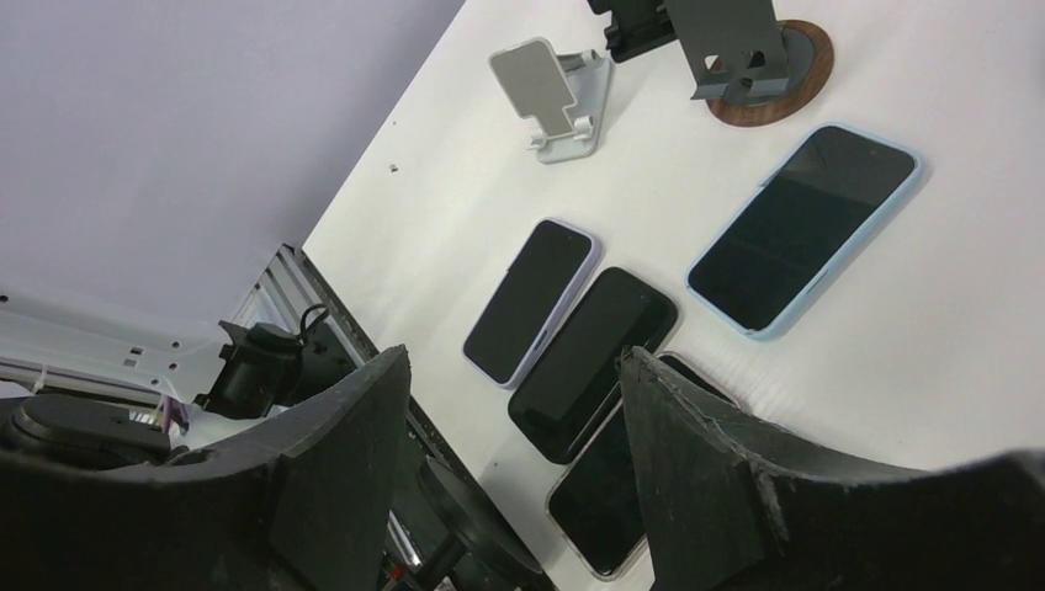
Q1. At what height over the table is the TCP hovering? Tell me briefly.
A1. To bring its tips level with the table, the hand must descend 24.3 centimetres.

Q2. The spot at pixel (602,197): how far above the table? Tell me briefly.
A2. Relative to the table, the height of the spot at pixel (602,197) is 0.0 centimetres.

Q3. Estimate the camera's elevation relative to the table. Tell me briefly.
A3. The camera is 35.9 centimetres above the table.

